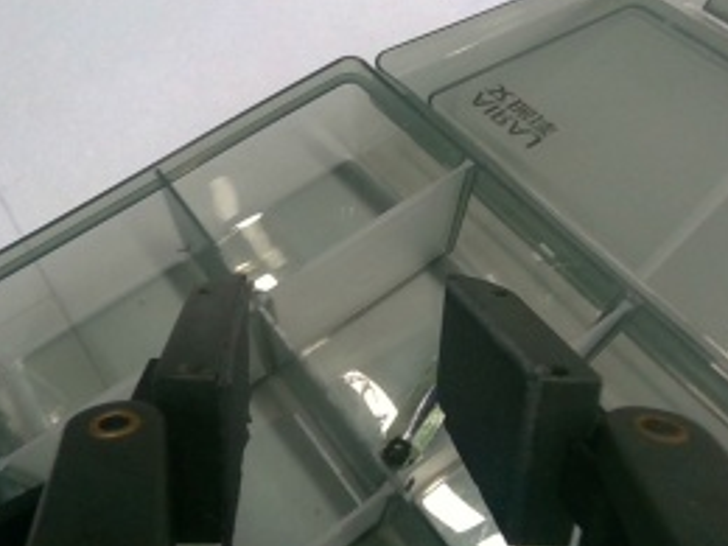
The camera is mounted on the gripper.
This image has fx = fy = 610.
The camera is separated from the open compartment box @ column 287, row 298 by 140 millimeters.
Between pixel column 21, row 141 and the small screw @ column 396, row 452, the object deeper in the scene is pixel column 21, row 141.
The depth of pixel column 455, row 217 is 170 millimeters.
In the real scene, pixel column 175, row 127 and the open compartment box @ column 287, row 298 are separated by 105 millimeters, point to point.
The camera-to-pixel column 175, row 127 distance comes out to 213 millimeters.
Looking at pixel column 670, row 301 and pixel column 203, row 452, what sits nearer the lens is pixel column 203, row 452.
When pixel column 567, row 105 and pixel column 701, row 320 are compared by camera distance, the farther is pixel column 567, row 105.
